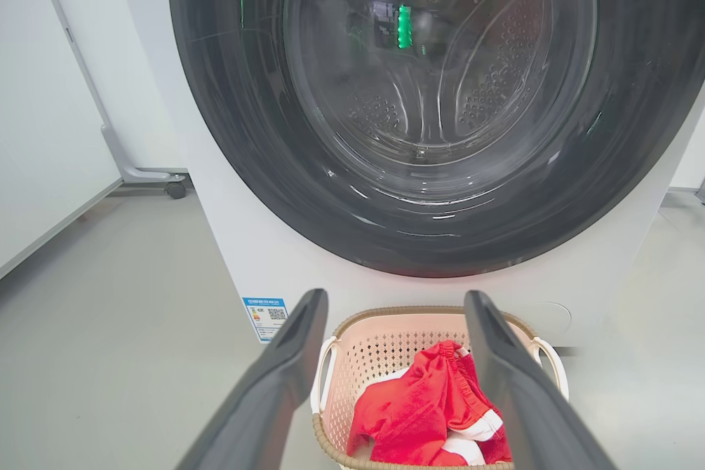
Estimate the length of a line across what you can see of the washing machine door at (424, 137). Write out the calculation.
Real size ≈ 44.6 cm
Endpoints: (214, 137), (673, 137)
Size in pixels = 673 - 214 = 459 px
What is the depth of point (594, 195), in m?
0.36
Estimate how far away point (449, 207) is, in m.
0.41
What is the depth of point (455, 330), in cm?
51.1
